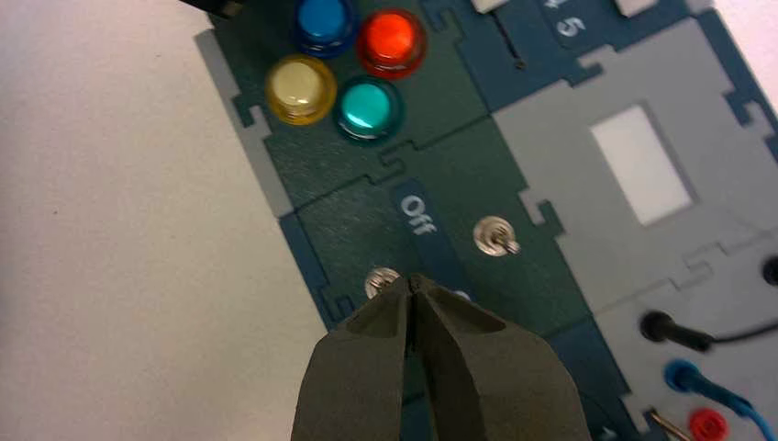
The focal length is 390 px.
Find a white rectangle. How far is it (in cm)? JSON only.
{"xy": [642, 165], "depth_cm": 17.2}
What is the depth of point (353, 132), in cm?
17.5
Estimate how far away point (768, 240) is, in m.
0.166
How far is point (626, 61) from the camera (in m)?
0.174
